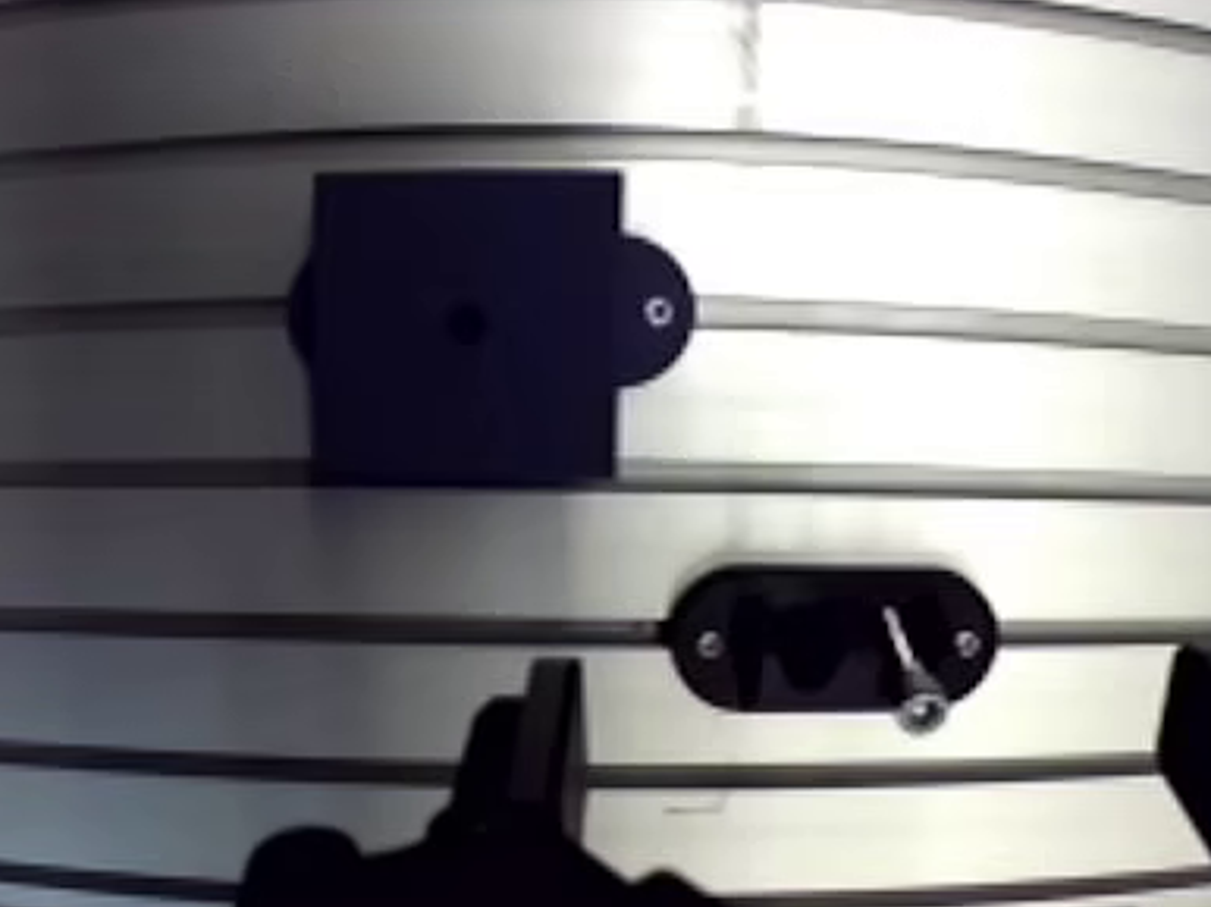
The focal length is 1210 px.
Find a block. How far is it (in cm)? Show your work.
Position in the image: (415, 400)
Endpoints: (464, 177), (464, 484)
Apparent span = 484 − 177 = 307 px
Real span ≈ 7.4 cm
Depth = focal length × real span / apparent span = 1210 × 7.4 / 307 = 29.2 cm
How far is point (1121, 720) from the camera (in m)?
0.396
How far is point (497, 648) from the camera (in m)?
0.377
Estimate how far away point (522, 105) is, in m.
0.333
